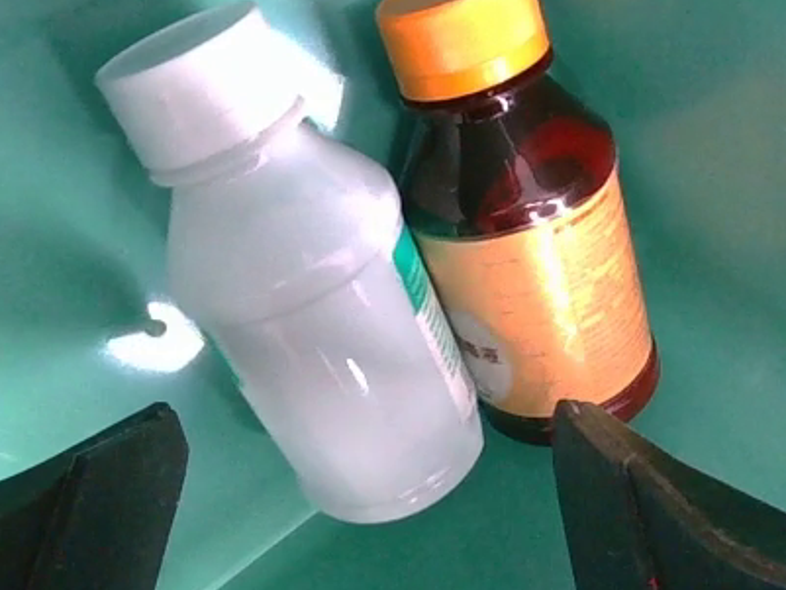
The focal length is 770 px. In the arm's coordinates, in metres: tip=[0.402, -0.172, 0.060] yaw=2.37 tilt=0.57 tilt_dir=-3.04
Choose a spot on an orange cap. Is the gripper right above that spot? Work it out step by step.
Orange cap: pixel (467, 34)
Spot straight below the gripper: (366, 417)
Gap right in the image ≈ 0.021 m
Gap up in the image ≈ 0.069 m
Image right, in the arm's axes = (cos(yaw), sin(yaw)) = (cos(2.37), sin(2.37)) = (-0.717, 0.697)
Image up, in the arm's axes = (-sin(yaw), cos(yaw)) = (-0.697, -0.717)
Move = gap right × image right + gap up × image up = 0.021 × (-0.717, 0.697) + 0.069 × (-0.697, -0.717) = (-0.063, -0.035) m
New position = tip + move = (0.402, -0.172) + (-0.063, -0.035) = (0.339, -0.207) m
Length of the move = √((-0.063)² + (-0.035)²) = 0.072 m
Lined up (within 0.02 m)? 0.072 ≥ 0.02, so no
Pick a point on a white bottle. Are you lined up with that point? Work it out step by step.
White bottle: pixel (306, 344)
Spot straight below the gripper: (366, 417)
Gap right in the image ≈ -0.010 m
Gap up in the image ≈ 0.019 m
Image right, in the arm's axes = (cos(yaw), sin(yaw)) = (cos(2.37), sin(2.37)) = (-0.717, 0.697)
Image up, in the arm's axes = (-sin(yaw), cos(yaw)) = (-0.697, -0.717)
Move = gap right × image right + gap up × image up = -0.010 × (-0.717, 0.697) + 0.019 × (-0.697, -0.717) = (-0.006, -0.021) m
New position = tip + move = (0.402, -0.172) + (-0.006, -0.021) = (0.396, -0.193) m
Length of the move = √((-0.006)² + (-0.021)²) = 0.022 m
Lined up (within 0.02 m)? 0.022 ≥ 0.02, so no
